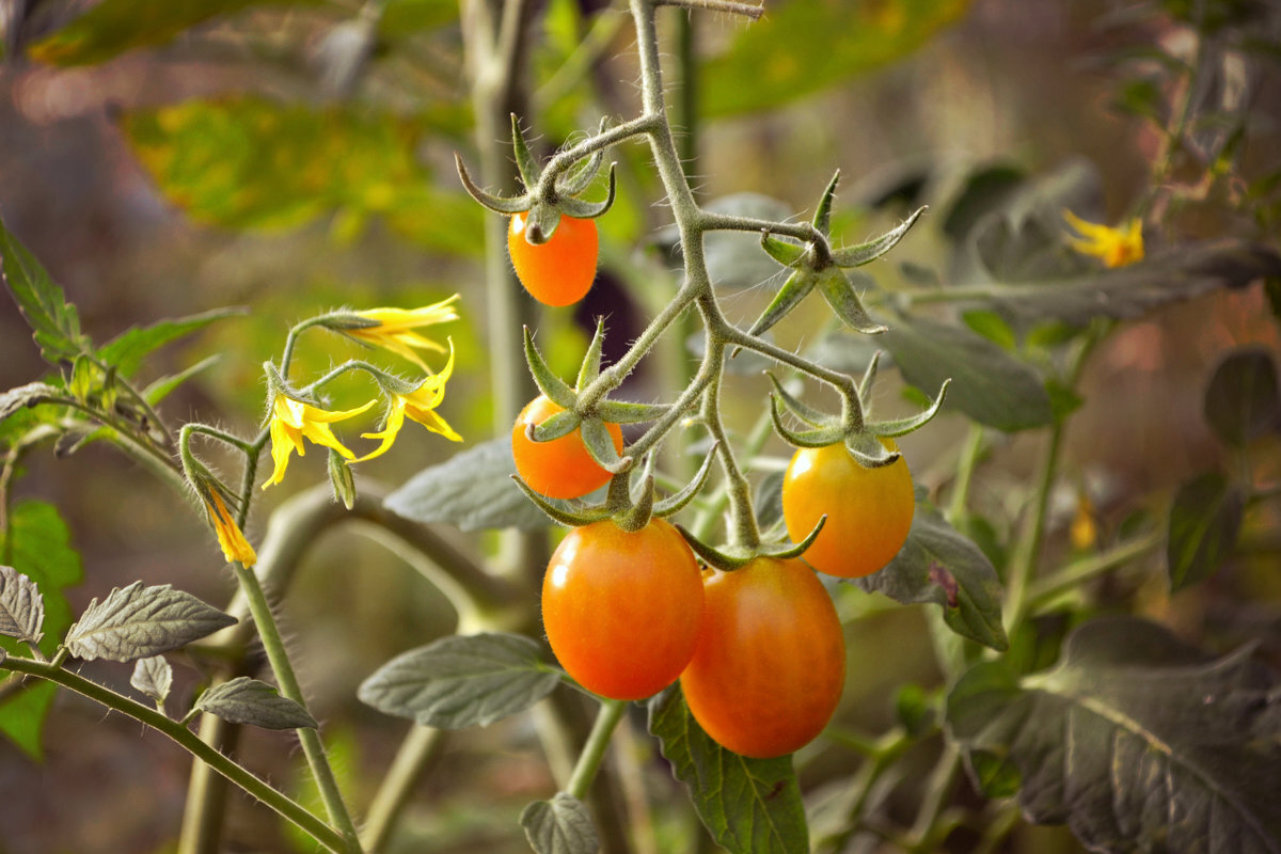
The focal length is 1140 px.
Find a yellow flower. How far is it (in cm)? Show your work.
Location: (415, 412)
Edge pixels: (352, 461), (453, 372)
Size in pixels = √((453 − 352)² + (461 − 372)²) = 135 px
Actual size ≈ 1.9 cm
Distance = focal length × actual size ÷ size in pixels = 1140 × 1.9 ÷ 135 = 16.0 cm
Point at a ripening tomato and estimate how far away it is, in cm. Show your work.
Location: (764, 660)
Edge pixels: (757, 757), (775, 559)
Size in pixels = √((775 − 757)² + (757 − 559)²) = 199 px
Actual size ≈ 2.8 cm
Distance = focal length × actual size ÷ size in pixels = 1140 × 2.8 ÷ 199 = 16.0 cm
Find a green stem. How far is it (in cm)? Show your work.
Location: (595, 748)
Edge pixels: (574, 796), (616, 700)
Size in pixels = √((616 − 574)² + (796 − 700)²) = 105 px
Actual size ≈ 1.8 cm
Distance = focal length × actual size ÷ size in pixels = 1140 × 1.8 ÷ 105 = 19.5 cm
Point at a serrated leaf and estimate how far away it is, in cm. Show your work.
Location: (461, 681)
Edge pixels: (359, 694), (558, 674)
Size in pixels = √((558 − 359)² + (694 − 674)²) = 200 px
Actual size ≈ 3.5 cm
Distance = focal length × actual size ÷ size in pixels = 1140 × 3.5 ÷ 200 = 19.9 cm
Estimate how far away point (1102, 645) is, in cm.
25.1
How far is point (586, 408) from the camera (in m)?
0.150
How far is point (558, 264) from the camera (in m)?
0.162
